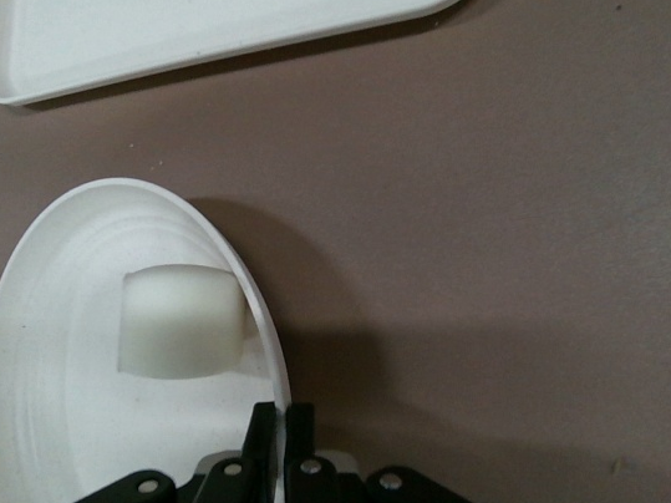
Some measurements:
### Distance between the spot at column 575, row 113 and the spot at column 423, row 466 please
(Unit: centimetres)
about 13.2 cm

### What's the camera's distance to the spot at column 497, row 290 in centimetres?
about 16.9 cm

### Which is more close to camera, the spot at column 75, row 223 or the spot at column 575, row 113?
the spot at column 575, row 113

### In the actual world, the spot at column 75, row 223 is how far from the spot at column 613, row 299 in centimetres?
about 20.5 cm

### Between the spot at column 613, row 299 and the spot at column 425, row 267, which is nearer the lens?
the spot at column 613, row 299

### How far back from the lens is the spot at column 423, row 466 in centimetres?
about 17.2 cm

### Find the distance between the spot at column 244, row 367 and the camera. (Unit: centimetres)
about 18.4 cm

